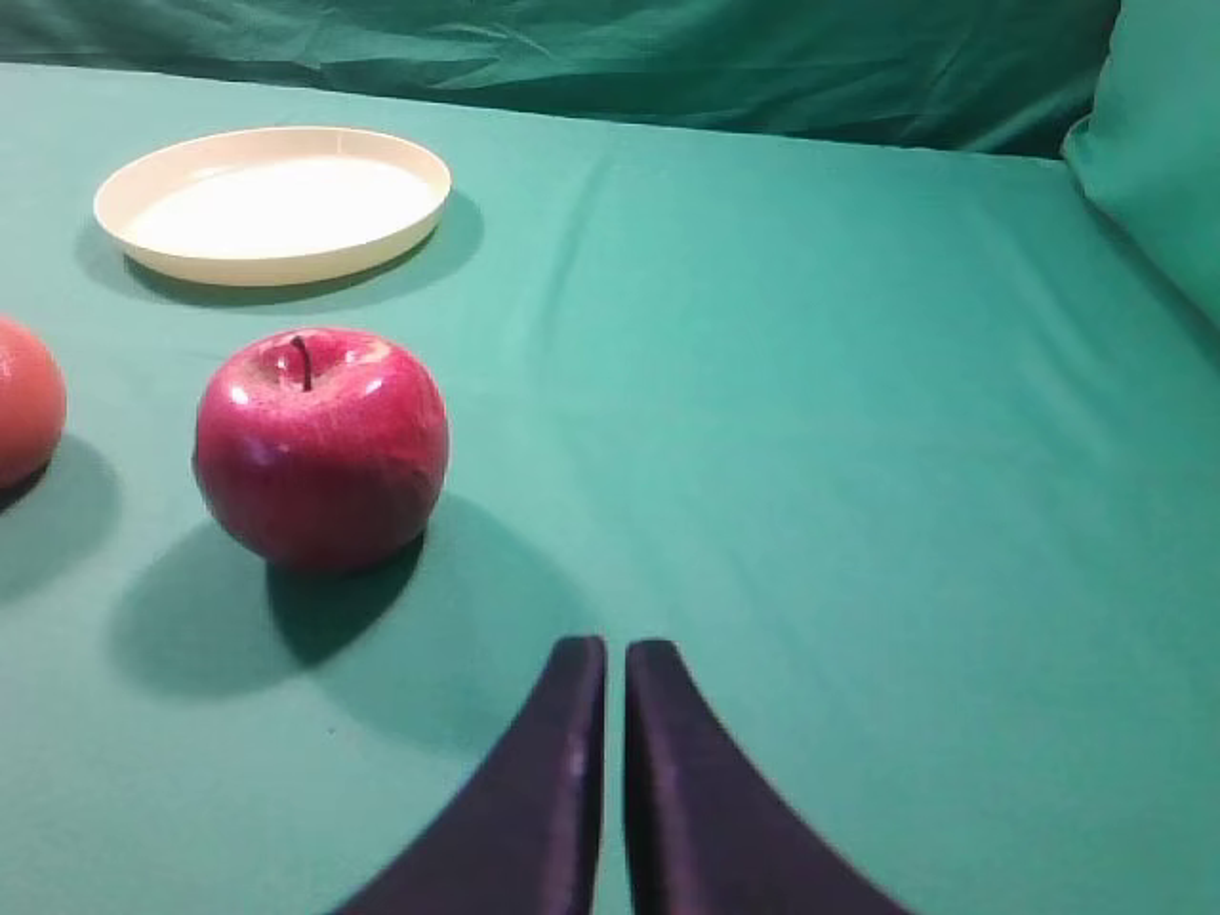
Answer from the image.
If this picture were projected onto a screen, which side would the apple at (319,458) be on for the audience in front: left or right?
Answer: left
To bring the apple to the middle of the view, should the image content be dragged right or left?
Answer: right
